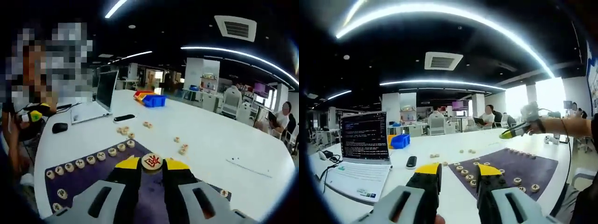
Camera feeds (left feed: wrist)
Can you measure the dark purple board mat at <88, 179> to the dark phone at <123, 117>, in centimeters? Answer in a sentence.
It's about 37.3 cm.
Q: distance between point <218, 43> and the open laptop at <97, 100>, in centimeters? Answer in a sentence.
It comes to 373.5 cm.
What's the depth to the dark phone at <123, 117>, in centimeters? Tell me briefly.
Roughly 51.0 cm.
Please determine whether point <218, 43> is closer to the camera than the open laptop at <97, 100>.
no
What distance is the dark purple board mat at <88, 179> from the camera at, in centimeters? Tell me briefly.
Maybe 16.5 cm.
